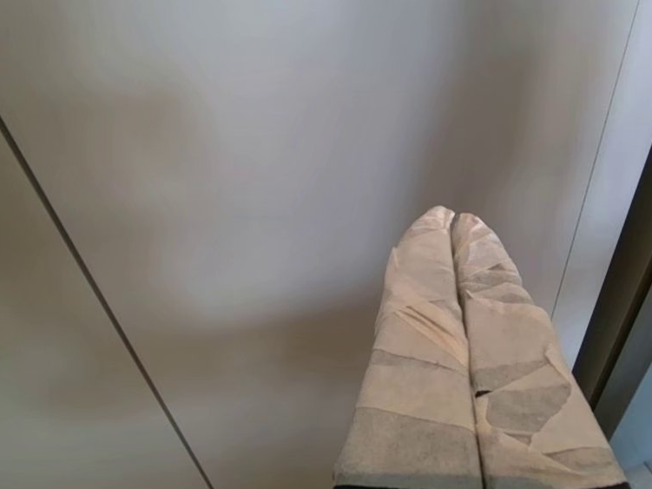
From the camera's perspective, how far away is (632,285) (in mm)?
658

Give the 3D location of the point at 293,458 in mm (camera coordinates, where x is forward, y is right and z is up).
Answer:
(711, -39, -269)

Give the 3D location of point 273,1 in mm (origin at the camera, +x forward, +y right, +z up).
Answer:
(336, -29, 140)

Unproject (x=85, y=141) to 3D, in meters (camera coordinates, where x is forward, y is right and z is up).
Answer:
(0.361, -0.142, 0.061)

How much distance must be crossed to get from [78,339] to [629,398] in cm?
68.6

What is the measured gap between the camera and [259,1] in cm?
33.4

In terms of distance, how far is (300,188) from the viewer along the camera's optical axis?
1.416ft

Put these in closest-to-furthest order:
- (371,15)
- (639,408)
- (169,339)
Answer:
(371,15) → (169,339) → (639,408)

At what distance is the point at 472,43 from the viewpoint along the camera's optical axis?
15.20 inches

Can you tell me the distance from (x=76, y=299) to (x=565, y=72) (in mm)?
413

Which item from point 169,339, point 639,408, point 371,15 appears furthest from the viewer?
point 639,408

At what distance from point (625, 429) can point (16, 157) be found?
843mm

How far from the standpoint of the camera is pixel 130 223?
40.8 cm

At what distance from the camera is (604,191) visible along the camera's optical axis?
21.70 inches

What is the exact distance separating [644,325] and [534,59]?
0.42 m

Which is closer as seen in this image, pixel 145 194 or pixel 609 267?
pixel 145 194

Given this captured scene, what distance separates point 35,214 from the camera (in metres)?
0.38

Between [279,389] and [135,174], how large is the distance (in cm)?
29.9

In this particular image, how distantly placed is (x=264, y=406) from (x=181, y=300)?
0.20m

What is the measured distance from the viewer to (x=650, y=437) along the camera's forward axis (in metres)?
0.87

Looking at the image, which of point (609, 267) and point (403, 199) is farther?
point (609, 267)

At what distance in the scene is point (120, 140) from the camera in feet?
1.20

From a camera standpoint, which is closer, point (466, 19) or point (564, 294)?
point (466, 19)
